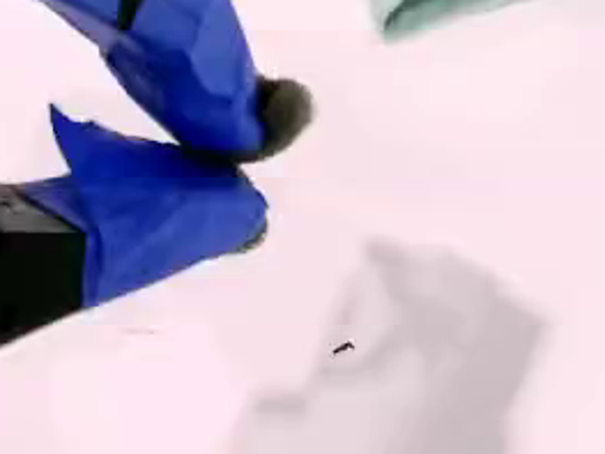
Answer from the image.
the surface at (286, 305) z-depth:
20.3 cm
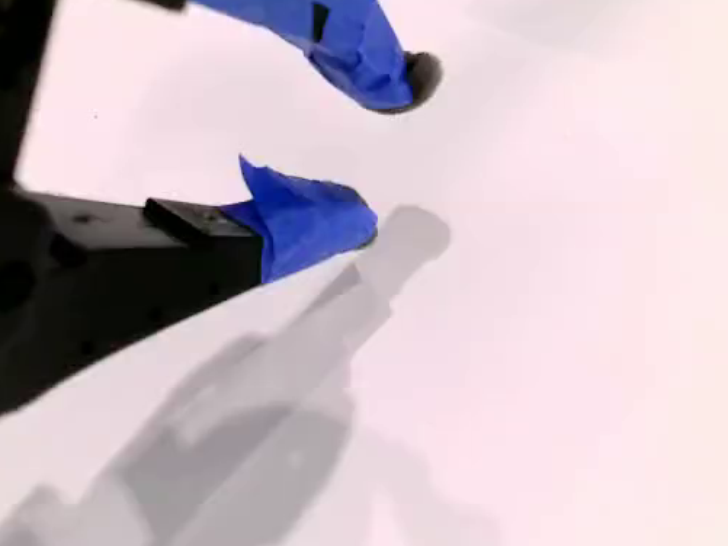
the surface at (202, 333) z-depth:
16.3 cm
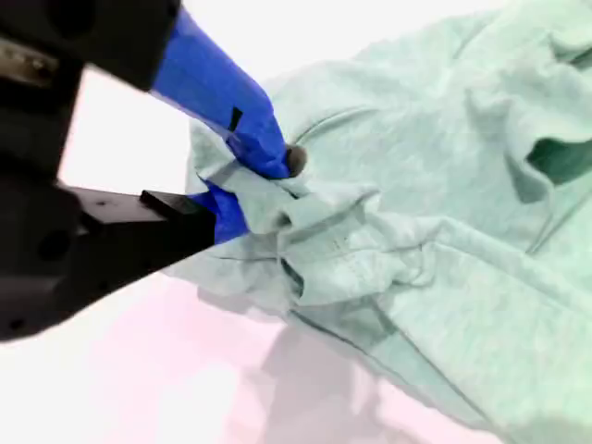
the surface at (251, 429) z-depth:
15.0 cm
